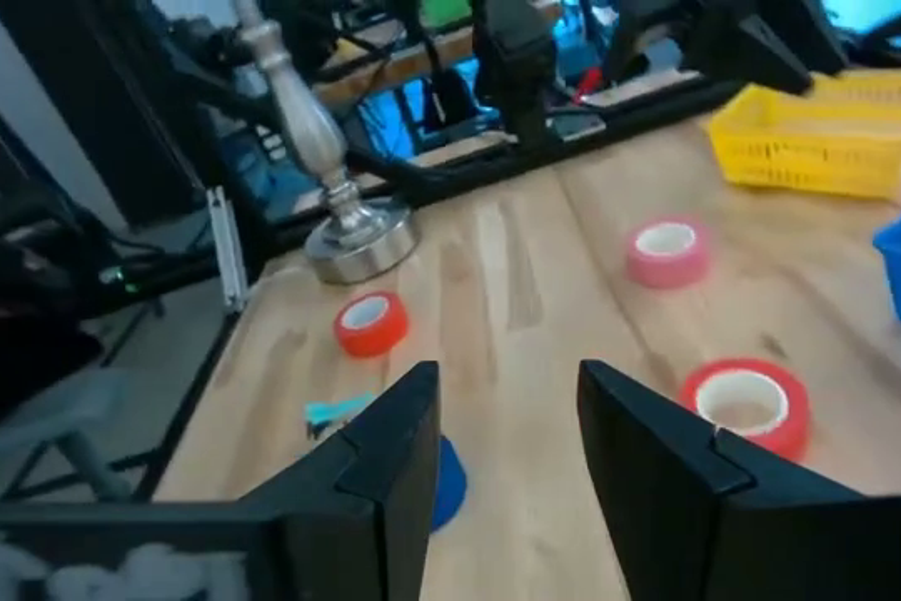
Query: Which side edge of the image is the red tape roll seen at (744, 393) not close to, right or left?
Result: Left.
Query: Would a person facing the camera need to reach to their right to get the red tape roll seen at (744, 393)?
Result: No.
